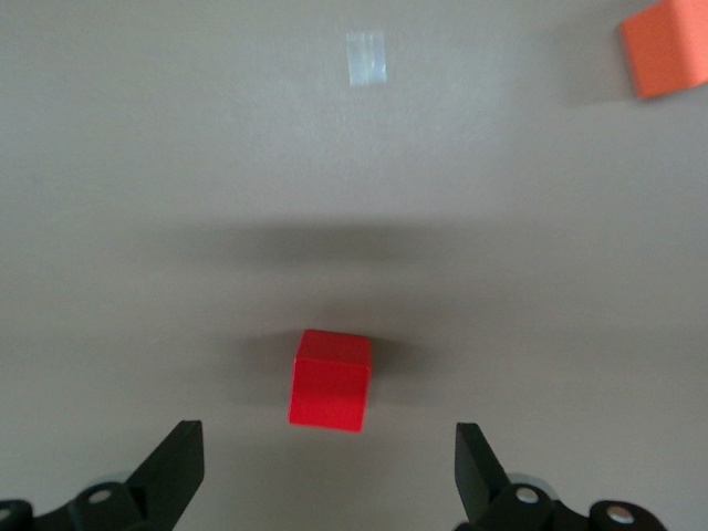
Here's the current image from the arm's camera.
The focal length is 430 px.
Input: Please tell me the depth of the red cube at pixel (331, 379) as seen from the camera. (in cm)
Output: It's roughly 27.7 centimeters from the lens.
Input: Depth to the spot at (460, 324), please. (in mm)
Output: Around 313 millimeters.
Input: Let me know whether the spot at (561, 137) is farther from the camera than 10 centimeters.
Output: Yes.
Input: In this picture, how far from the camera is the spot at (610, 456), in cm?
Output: The spot at (610, 456) sits about 34.3 centimeters away.
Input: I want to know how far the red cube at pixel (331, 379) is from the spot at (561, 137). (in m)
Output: About 0.219 meters, straight-line.
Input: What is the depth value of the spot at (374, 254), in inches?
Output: Roughly 11.8 inches from the viewpoint.
